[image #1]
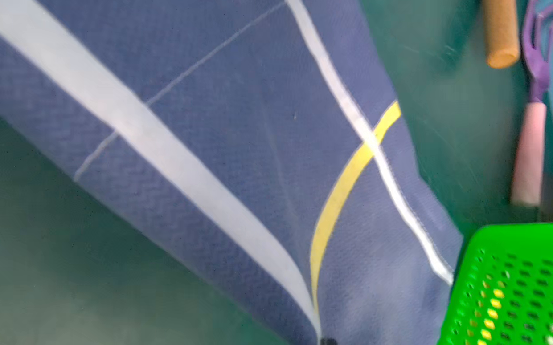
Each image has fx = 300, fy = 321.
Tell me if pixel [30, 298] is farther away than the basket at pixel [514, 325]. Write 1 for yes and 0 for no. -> 0
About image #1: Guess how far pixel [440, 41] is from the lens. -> approx. 19.9 centimetres
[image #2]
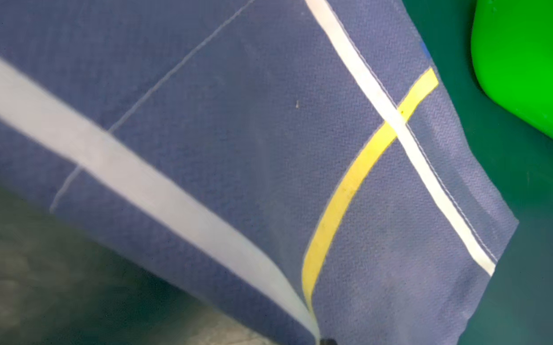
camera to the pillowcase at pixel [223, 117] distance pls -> approx. 10.3 centimetres
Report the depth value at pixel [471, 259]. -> approx. 15.9 centimetres
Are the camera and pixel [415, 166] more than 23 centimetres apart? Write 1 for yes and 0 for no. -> 0
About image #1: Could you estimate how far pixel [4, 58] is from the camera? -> approx. 8.0 centimetres
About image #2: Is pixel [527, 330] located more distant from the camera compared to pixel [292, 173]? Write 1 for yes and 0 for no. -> 1
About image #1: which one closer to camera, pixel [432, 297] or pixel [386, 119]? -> pixel [386, 119]
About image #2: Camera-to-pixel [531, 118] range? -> approx. 16.3 centimetres
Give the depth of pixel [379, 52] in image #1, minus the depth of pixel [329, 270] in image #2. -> 4.9 centimetres
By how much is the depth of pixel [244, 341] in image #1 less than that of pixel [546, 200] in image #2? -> 5.4 centimetres
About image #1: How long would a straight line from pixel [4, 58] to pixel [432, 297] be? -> approx. 23.9 centimetres
